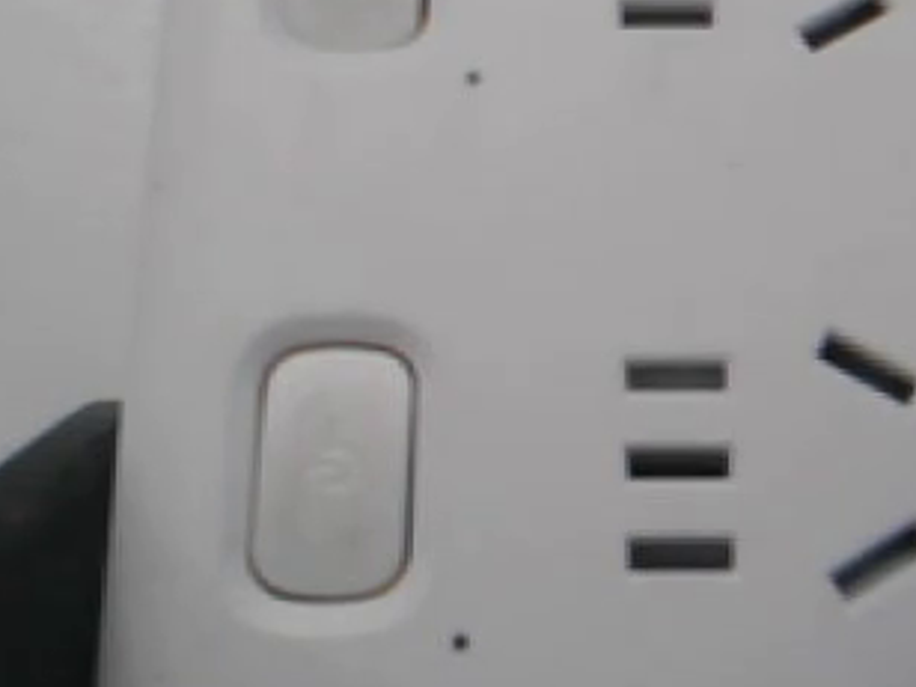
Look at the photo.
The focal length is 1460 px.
depth of the power strip at pixel [605, 542]
I need it in centimetres.
I'd say 10.5 centimeters.

What width must the gripper clear to close on the switch at pixel [340, 405] (centimetres)?
I'd estimate 1.1 centimeters.

What's the depth to the switch at pixel [340, 405] (centimetres)?
Looks like 10.9 centimeters.

